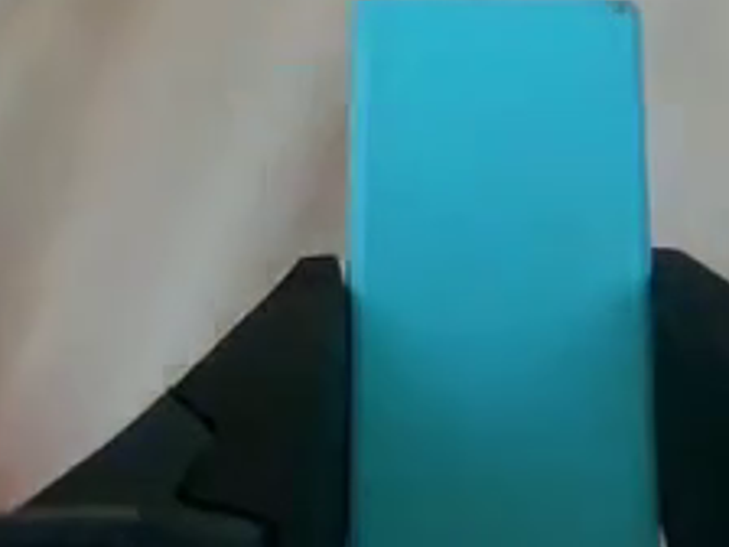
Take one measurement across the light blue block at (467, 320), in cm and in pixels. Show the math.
Real span ≈ 2.7 cm
Endpoints: (353, 320), (649, 320)
Span in the image = 649 - 353 = 296 px
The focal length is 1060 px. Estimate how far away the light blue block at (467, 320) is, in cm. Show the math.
Depth = focal length * real span / span in the image = 1060 * 2.7 / 296 = 9.7 cm
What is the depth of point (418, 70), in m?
0.10
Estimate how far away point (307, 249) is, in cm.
28.9
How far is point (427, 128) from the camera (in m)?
0.10
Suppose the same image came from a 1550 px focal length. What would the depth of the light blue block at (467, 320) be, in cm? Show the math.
Depth = focal length * real span / span in the image = 1550 * 2.7 / 296 = 14.1 cm
